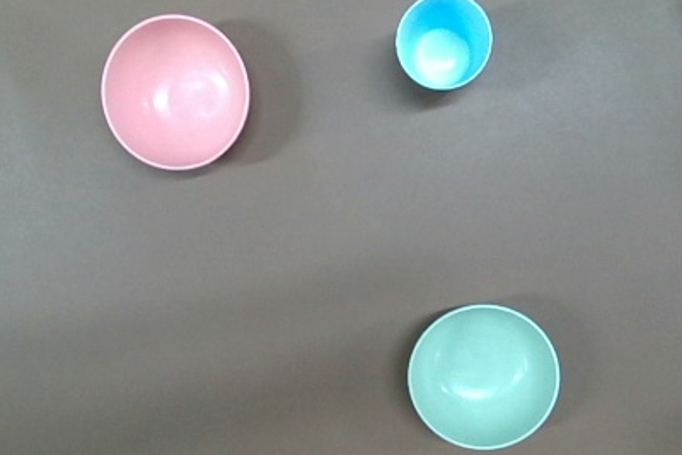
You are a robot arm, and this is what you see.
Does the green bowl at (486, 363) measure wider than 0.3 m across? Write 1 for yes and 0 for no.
0
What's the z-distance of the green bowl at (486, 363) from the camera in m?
0.637
